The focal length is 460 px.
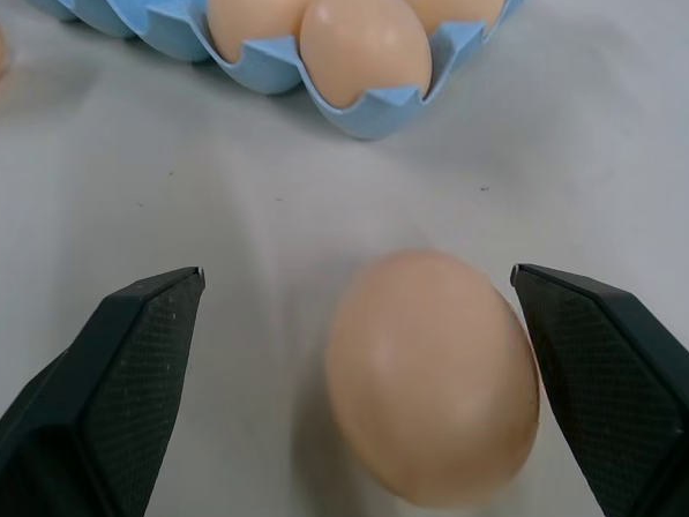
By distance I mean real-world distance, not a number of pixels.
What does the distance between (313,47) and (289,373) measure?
0.340ft

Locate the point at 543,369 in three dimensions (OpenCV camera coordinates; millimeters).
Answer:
(39, 22, 91)

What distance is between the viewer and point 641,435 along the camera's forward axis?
0.064m

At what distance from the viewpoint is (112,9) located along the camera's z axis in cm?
18.9

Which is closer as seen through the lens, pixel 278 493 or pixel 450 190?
pixel 278 493

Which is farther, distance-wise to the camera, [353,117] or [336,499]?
[353,117]

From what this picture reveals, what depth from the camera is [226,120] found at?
7.19 inches

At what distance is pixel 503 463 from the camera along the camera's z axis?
77mm

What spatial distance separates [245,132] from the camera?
17.7 cm

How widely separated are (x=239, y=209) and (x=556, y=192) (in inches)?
4.20

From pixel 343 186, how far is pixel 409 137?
37 millimetres

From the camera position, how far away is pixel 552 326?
8.9 centimetres

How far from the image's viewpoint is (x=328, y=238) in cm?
14.2

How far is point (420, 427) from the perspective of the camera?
0.078 meters

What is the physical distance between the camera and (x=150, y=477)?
0.235ft

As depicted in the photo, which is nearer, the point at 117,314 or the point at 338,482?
the point at 117,314

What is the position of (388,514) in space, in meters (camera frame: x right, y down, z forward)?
(0.009, 0.052, 0.092)

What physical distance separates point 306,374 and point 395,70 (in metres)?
0.102

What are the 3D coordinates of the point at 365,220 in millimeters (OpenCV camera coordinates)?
(6, -12, 146)

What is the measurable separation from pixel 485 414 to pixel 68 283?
0.119 meters

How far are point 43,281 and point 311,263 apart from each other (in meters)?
0.079

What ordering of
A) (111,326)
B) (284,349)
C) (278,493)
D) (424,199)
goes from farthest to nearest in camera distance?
1. (424,199)
2. (284,349)
3. (278,493)
4. (111,326)

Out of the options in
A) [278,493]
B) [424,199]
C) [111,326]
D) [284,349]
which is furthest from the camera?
[424,199]
